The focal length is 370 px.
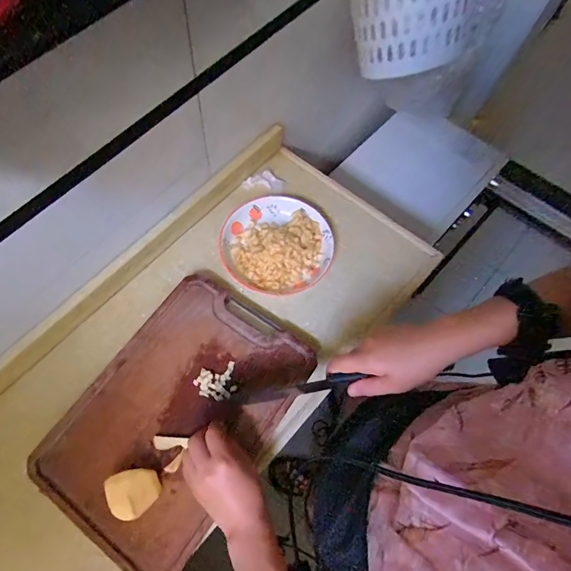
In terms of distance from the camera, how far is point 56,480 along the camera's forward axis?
1.388 ft

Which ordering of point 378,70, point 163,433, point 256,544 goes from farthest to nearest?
1. point 378,70
2. point 163,433
3. point 256,544

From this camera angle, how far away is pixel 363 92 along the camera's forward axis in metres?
0.909

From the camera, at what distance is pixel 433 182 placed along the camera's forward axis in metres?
1.133

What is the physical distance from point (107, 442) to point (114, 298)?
216 mm

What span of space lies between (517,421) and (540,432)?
3.2 centimetres

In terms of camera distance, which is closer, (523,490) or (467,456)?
(523,490)

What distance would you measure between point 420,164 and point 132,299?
33.60 inches

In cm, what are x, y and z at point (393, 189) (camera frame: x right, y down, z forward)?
(31.5, -28.2, 116.6)

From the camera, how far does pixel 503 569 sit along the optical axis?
0.211 m

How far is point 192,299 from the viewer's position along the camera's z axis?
544mm

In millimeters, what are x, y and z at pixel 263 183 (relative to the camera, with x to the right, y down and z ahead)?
(-42, -178, 662)

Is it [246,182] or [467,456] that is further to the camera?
[246,182]

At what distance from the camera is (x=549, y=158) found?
143.0cm

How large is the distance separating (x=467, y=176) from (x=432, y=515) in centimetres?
102.7

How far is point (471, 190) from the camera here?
114.9cm

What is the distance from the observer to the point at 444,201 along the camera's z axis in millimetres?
1195

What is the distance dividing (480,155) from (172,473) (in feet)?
3.393

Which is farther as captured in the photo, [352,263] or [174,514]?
[352,263]

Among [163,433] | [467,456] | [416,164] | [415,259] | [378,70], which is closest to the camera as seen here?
[467,456]

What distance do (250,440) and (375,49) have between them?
0.570m

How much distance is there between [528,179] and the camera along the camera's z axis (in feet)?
5.052

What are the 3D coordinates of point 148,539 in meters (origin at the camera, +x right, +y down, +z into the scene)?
(-0.165, 0.307, 0.408)
